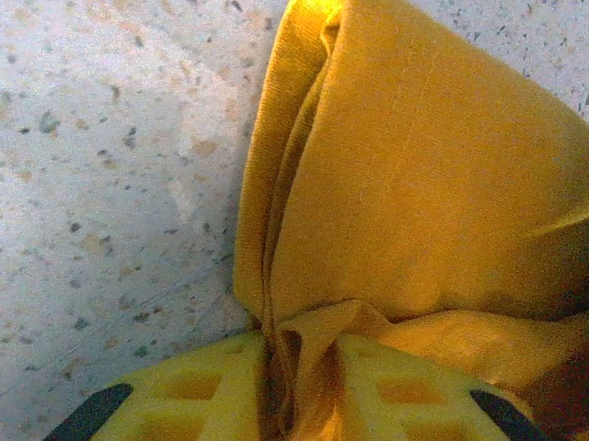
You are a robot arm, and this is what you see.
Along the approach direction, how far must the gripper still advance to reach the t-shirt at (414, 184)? Around 1.0 cm to go.
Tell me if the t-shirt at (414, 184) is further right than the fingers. Yes
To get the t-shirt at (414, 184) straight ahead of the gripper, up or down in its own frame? Shift up.
